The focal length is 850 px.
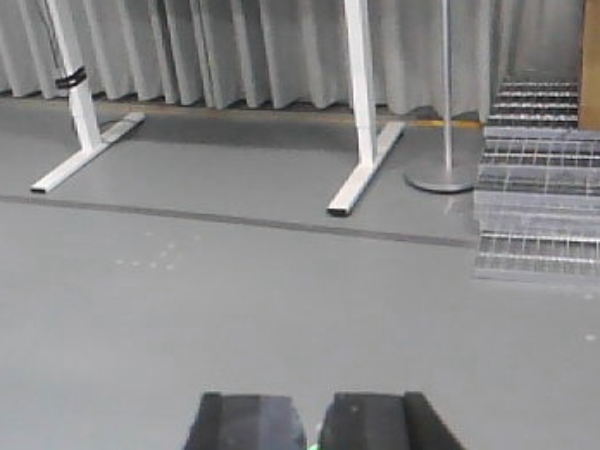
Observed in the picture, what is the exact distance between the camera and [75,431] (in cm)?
170.6

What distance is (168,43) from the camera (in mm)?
3186

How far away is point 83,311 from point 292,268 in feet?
1.732

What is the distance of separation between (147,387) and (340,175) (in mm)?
1077

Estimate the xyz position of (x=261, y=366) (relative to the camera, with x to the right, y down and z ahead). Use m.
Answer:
(-0.083, 0.306, 1.836)

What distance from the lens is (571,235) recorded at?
210.9 centimetres

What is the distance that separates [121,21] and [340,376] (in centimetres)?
198.8

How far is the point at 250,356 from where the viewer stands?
6.140 feet

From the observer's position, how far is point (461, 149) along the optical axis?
270.2 cm

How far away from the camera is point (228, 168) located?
279.3 cm

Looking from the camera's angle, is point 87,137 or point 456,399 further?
point 87,137

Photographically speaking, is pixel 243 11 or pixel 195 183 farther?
pixel 243 11

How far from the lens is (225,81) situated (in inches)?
125.15

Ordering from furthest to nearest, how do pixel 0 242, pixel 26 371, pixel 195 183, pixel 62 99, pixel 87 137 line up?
pixel 62 99, pixel 87 137, pixel 195 183, pixel 0 242, pixel 26 371

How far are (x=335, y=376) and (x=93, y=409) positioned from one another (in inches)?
19.78

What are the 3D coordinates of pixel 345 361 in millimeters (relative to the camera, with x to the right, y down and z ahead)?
(98, 292, 1818)

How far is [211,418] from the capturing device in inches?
4.35

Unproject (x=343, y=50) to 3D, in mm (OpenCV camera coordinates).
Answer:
(154, -608, 2971)

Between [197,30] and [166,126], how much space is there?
37.3 centimetres

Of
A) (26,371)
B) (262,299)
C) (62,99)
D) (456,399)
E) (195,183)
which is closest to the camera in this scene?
(456,399)

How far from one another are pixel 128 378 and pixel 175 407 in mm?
161

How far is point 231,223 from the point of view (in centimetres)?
243.8
